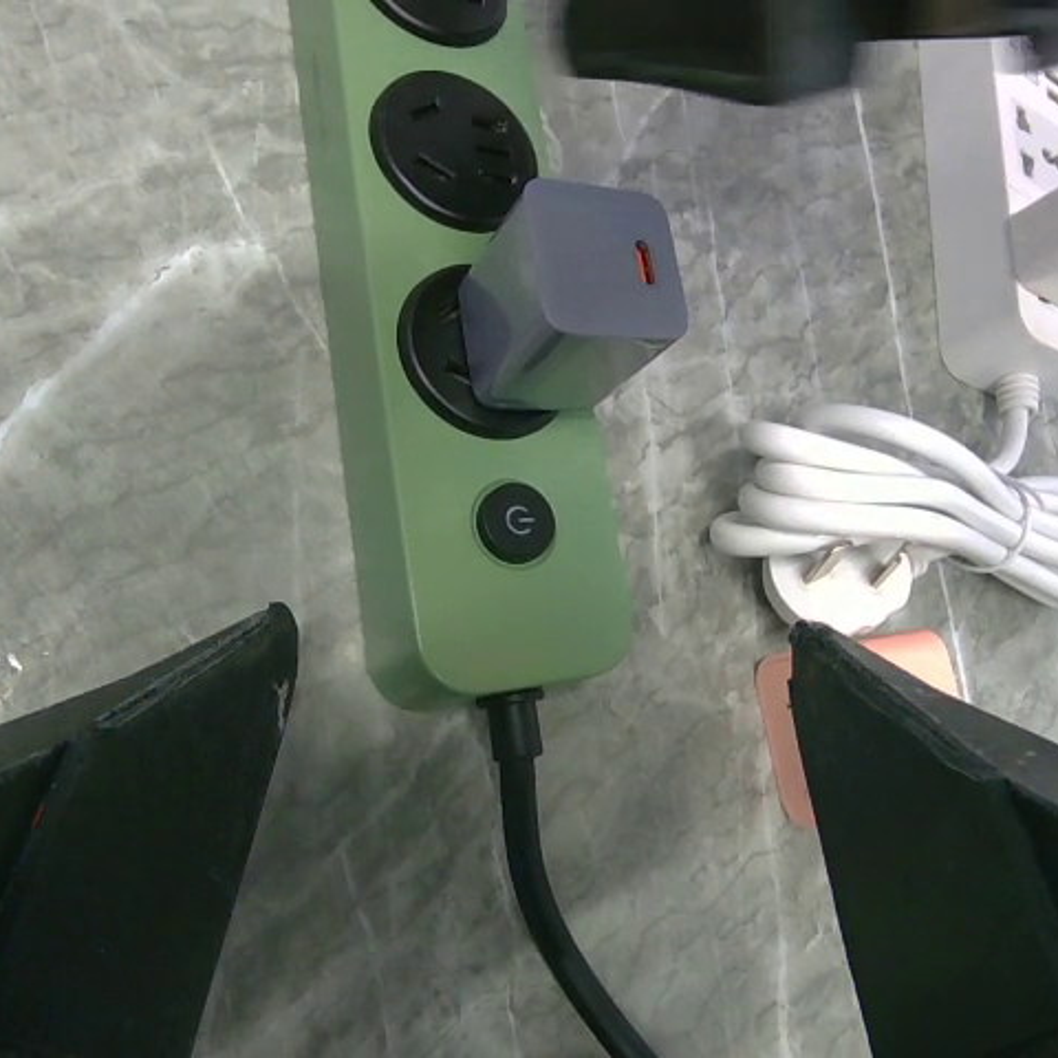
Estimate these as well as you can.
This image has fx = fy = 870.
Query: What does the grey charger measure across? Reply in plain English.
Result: 4.1 cm wide.
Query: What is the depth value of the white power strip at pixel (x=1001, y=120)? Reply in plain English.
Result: It's about 29.1 cm away.
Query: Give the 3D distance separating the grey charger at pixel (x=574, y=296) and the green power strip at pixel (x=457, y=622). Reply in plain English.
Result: I'd say 6.0 cm.
